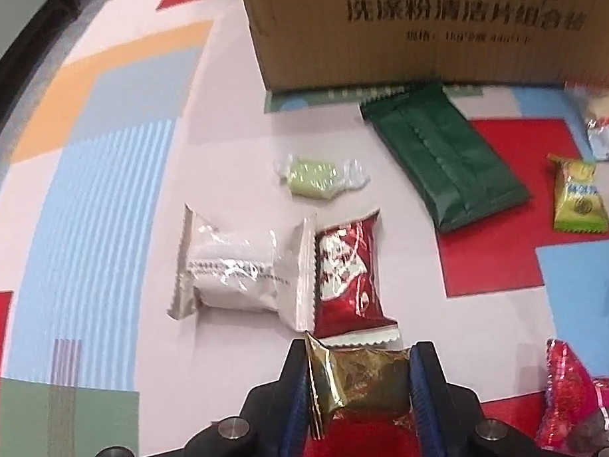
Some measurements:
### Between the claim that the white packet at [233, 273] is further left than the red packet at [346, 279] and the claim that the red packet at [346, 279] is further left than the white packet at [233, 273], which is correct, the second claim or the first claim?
the first claim

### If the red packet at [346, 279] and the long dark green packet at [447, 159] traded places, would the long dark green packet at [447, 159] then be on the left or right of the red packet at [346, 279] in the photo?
left

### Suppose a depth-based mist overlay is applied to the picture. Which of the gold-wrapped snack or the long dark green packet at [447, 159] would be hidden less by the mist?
the gold-wrapped snack

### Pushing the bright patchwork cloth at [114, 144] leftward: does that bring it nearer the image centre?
no

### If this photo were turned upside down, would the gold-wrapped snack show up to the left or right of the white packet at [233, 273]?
left

